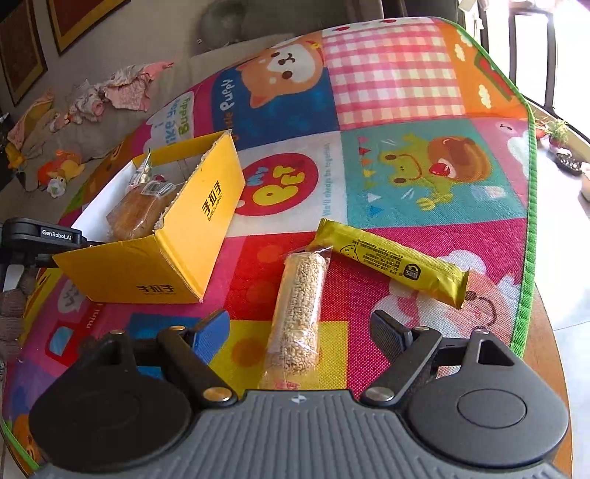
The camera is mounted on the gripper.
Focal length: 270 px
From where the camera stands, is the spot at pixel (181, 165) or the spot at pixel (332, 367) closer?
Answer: spot at pixel (332, 367)
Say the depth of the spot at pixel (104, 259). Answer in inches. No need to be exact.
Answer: 7
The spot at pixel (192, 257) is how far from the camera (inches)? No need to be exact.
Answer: 8
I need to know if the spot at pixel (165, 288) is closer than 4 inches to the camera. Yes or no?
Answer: No.
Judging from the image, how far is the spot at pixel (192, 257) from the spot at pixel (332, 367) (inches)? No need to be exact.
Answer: 5
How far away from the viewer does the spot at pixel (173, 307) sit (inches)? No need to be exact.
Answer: 9
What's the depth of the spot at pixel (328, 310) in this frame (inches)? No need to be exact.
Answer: 8
